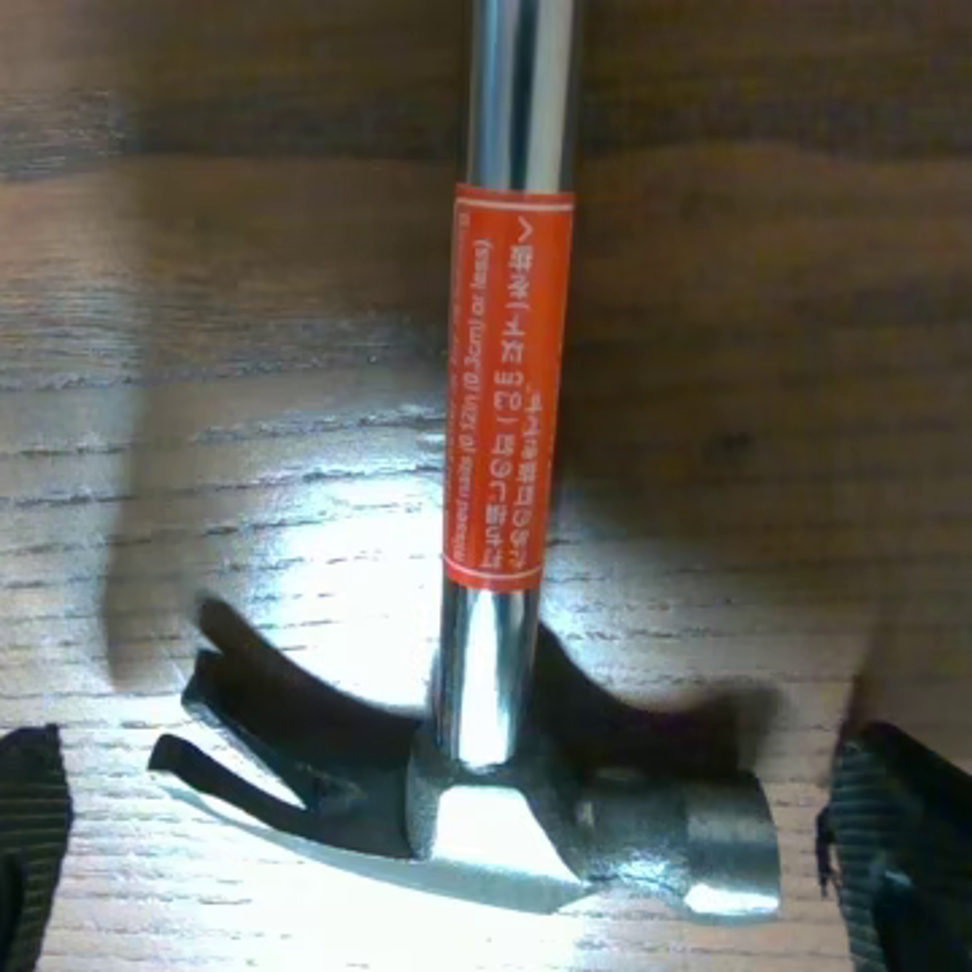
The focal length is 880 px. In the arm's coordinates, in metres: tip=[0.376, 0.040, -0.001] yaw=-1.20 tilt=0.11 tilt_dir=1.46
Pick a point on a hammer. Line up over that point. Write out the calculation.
Hammer: pixel (490, 811)
Going straight down, the gripper lands at: (400, 803)
Error right in the image ≈ 0.010 m
Error up in the image ≈ 0.003 m
Image right, in the arm's axes = (cos(yaw), sin(yaw)) = (cos(-1.20), sin(-1.20)) = (0.362, -0.932)
Image up, in the arm's axes = (-sin(yaw), cos(yaw)) = (0.932, 0.362)
Move = error right × image right + error up × image up = 0.010 × (0.362, -0.932) + 0.003 × (0.932, 0.362) = (0.006, -0.008) m
Goal = tip + move = (0.376, 0.040) + (0.006, -0.008) = (0.382, 0.032) m
Distance to move = √(0.006² + (-0.008)²) = 0.010 m
Lined up to begin with (within 0.02 m)? 0.010 < 0.02, so yes
